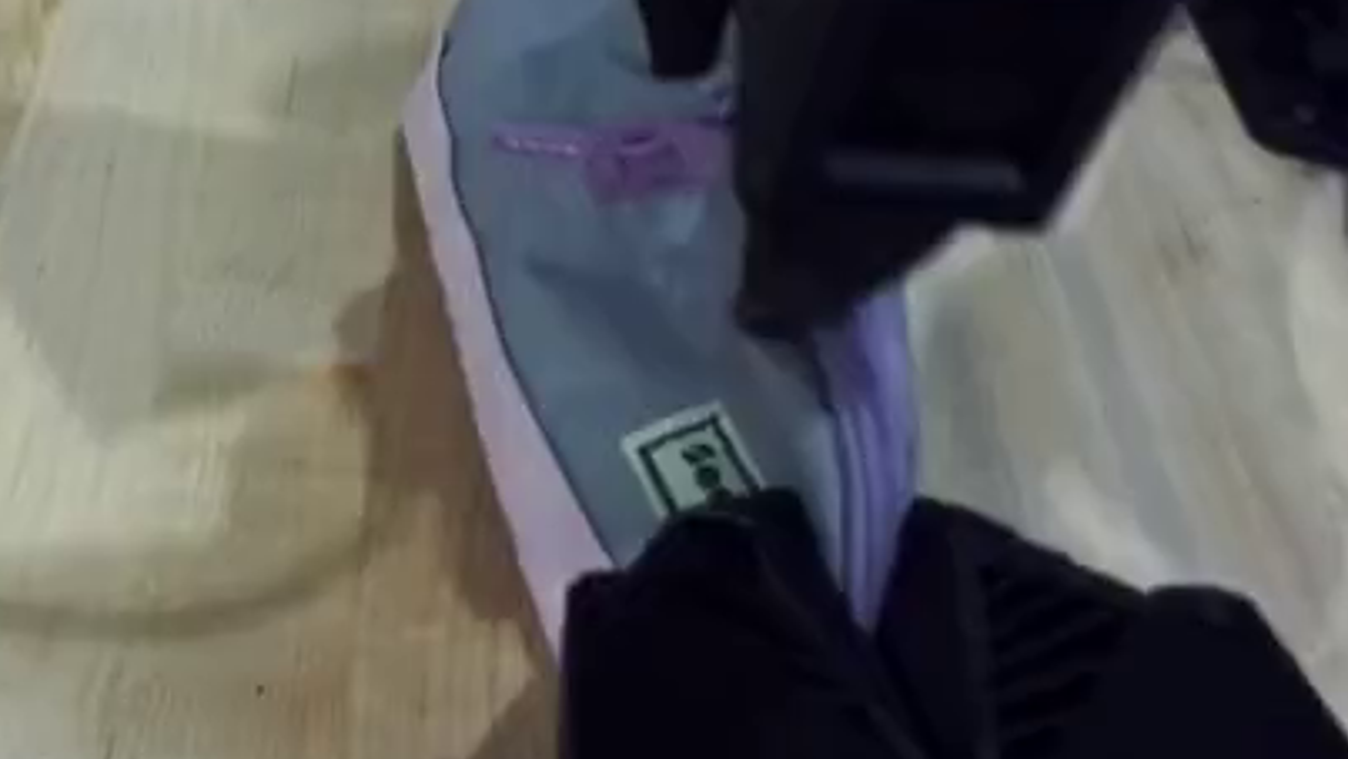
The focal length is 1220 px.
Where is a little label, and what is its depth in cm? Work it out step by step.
Location: (694, 456)
Edge pixels: (642, 480), (741, 440)
Apparent span = √((741 − 642)² + (480 − 440)²) = 107 px
Real span ≈ 1.9 cm
Depth = focal length × real span ÷ apparent span = 1220 × 1.9 ÷ 107 = 21.7 cm
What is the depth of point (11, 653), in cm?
22.0
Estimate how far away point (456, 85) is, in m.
0.26
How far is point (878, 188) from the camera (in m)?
0.12
